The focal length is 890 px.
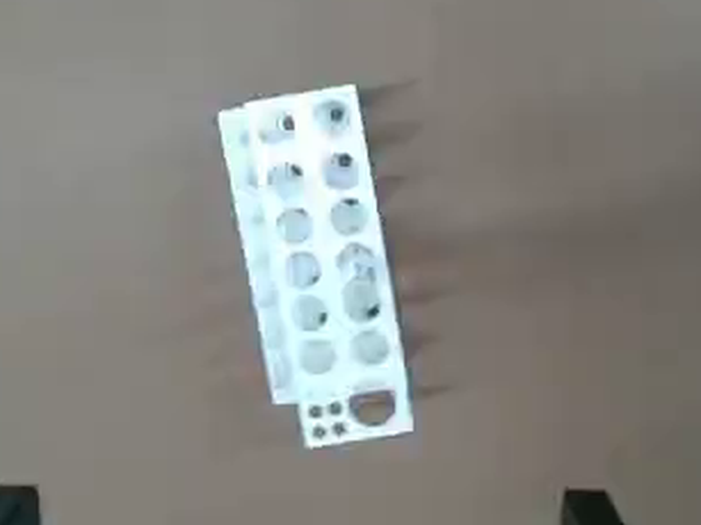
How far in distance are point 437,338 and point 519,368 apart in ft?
0.214

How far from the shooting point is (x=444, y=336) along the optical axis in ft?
2.162

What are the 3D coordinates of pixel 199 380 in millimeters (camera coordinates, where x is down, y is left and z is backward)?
(87, 112, -668)

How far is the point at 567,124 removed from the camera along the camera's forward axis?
0.629m

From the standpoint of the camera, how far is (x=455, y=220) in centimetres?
64.3

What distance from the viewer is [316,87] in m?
0.627

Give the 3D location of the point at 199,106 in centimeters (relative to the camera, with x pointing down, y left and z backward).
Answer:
(-11.2, 10.8, -63.1)

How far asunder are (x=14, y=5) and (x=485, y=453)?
474 mm

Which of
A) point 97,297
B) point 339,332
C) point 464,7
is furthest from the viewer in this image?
point 97,297

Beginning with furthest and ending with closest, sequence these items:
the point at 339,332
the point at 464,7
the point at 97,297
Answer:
the point at 97,297
the point at 464,7
the point at 339,332

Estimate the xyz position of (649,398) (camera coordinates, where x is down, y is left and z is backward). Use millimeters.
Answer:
(101, -223, -665)

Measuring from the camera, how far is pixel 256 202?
622 mm

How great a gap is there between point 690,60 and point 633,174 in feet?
0.294

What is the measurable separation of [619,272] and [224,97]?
1.029ft

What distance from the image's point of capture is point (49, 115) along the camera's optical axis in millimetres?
634

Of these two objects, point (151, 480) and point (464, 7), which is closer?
point (464, 7)

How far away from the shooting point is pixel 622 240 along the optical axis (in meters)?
0.644

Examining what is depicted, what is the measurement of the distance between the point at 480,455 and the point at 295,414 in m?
0.143

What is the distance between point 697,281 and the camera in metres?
0.648

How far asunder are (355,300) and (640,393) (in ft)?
0.822

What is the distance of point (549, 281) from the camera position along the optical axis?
65.0 centimetres

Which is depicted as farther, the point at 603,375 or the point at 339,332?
the point at 603,375
